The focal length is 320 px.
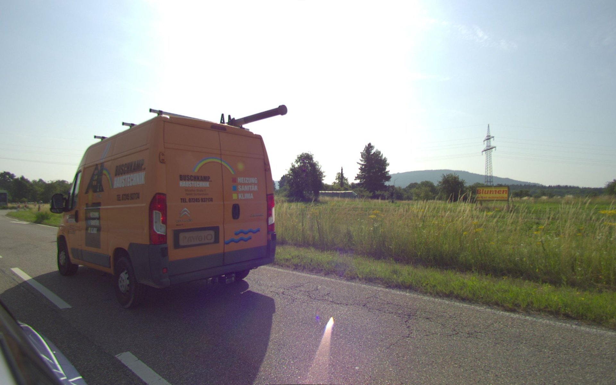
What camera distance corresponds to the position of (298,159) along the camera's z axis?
4.21m

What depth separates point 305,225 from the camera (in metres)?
4.24

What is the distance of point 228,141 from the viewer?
11.0 ft

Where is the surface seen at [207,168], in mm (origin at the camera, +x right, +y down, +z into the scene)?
(-920, -218, 3088)

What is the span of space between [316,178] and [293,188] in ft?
1.63

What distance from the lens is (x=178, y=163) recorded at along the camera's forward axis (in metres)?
3.34

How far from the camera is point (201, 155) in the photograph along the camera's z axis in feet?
10.3

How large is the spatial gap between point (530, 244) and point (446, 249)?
155 cm

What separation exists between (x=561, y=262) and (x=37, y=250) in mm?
12721

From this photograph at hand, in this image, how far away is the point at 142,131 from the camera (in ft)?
13.6

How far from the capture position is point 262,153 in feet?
12.4

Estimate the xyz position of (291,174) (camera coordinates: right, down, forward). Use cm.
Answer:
(-15, -22, 407)

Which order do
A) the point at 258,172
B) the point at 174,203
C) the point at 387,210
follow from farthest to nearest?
the point at 387,210, the point at 258,172, the point at 174,203

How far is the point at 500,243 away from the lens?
19.1ft

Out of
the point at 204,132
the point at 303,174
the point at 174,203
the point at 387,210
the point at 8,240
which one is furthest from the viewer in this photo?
the point at 8,240

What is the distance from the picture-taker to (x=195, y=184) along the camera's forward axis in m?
3.18

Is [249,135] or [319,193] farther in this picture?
[319,193]

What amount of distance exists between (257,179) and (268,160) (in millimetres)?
290

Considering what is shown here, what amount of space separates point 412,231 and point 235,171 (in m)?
4.81

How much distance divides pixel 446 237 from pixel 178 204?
224 inches

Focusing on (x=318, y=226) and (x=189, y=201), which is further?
(x=318, y=226)

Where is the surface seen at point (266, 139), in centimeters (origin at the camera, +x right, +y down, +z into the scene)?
(-44, -60, 380)

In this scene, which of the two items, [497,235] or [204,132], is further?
[497,235]
